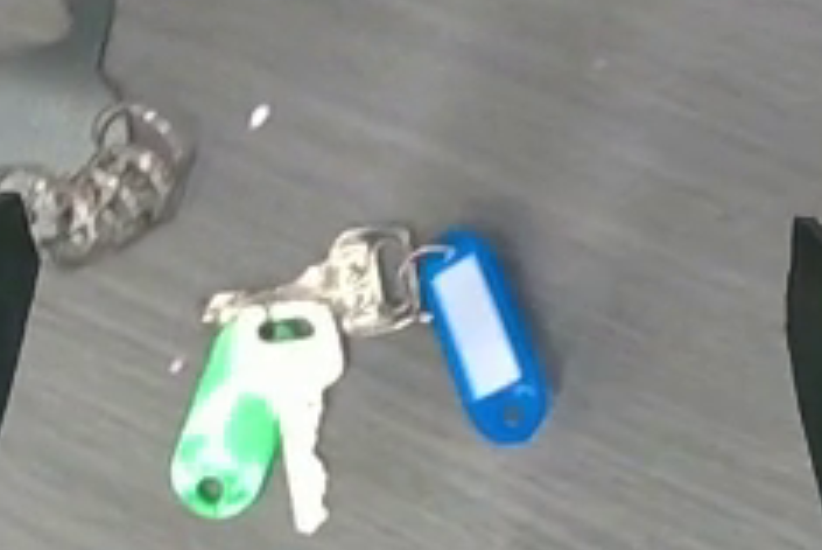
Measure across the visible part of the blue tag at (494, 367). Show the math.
True size ≈ 4.8 cm
Edges: (444, 238), (524, 444)
Size in the image = sqrt((524 - 444)^2 + (444 - 238)^2) = 221 px
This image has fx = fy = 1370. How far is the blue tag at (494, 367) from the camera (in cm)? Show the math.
Depth = focal length * true size / size in the image = 1370 * 4.8 / 221 = 29.8 cm
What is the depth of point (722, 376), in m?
0.302
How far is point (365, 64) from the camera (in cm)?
32.2
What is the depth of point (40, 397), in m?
0.329
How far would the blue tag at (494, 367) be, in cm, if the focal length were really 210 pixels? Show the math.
Depth = focal length * true size / size in the image = 210 * 4.8 / 221 = 4.6 cm
